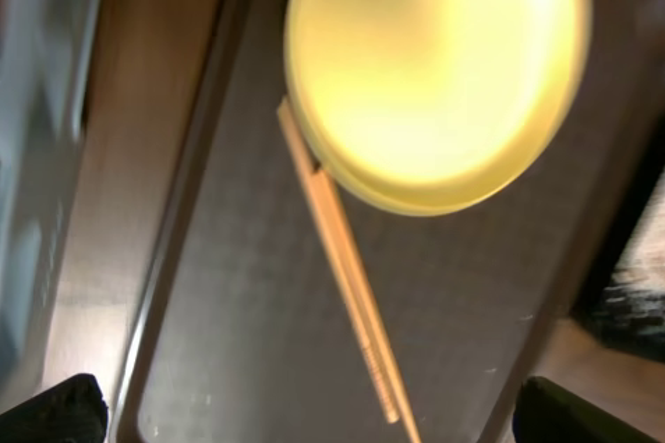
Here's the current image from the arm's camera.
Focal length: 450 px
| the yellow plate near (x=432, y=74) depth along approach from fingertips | 21.0 cm |
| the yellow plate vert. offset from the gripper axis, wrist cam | Up: 4.5 cm |
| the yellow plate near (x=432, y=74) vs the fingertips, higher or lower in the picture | Higher |
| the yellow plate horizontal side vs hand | Right |
